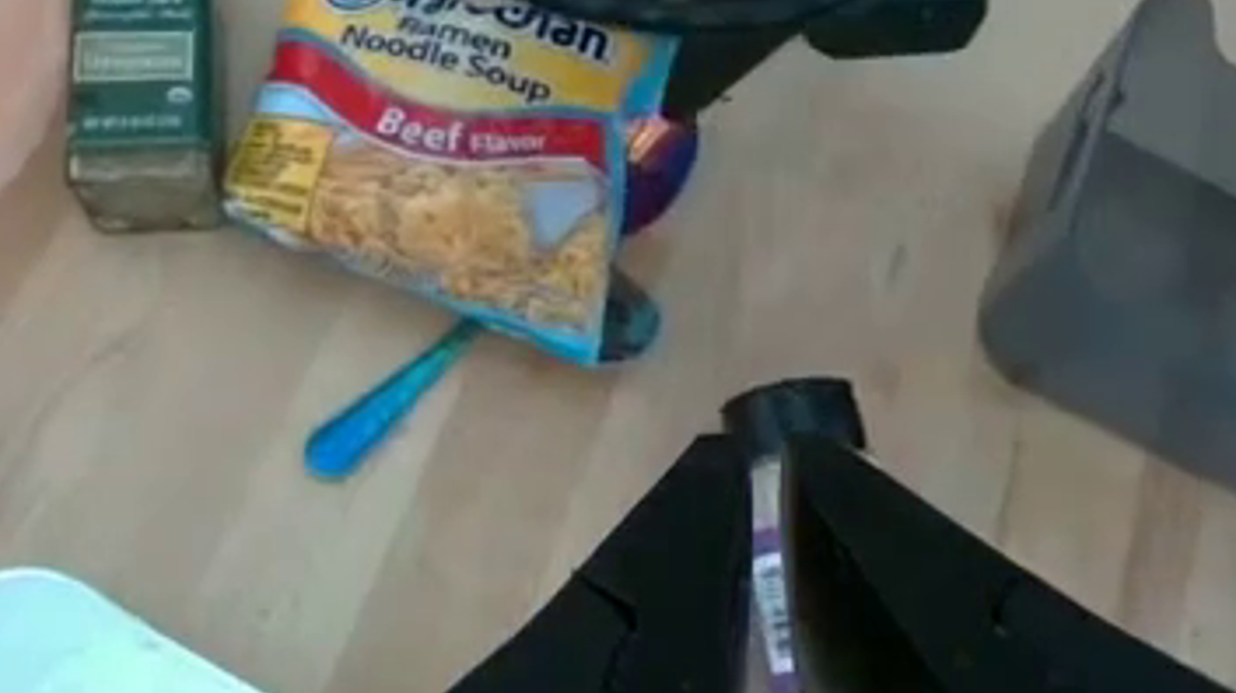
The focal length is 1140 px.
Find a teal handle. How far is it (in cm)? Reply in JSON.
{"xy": [341, 446], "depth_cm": 35.6}
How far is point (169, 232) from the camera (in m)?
0.37
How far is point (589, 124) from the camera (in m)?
0.36
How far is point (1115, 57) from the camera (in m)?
0.40
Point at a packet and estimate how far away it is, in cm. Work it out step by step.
Position in the image: (425, 166)
Endpoints: (262, 93), (621, 199)
Size in pixels = sqrt((621 - 262)^2 + (199 - 93)^2) = 374 px
Actual size: about 11.8 cm
Distance from the camera = focal length * actual size / size in pixels = 1140 * 11.8 / 374 = 36.0 cm
